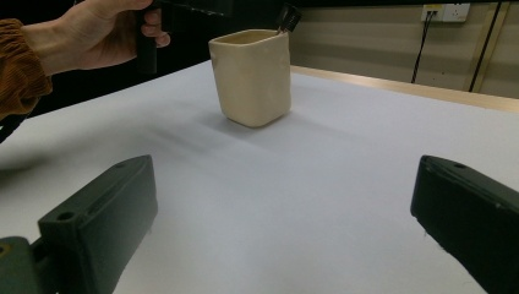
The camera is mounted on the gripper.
Q: What would you say the width of the beige square cup located at (x=249, y=52) is?
A: 96 mm
Q: what is distance of the beige square cup located at (x=249, y=52) to the camera
A: 299 mm
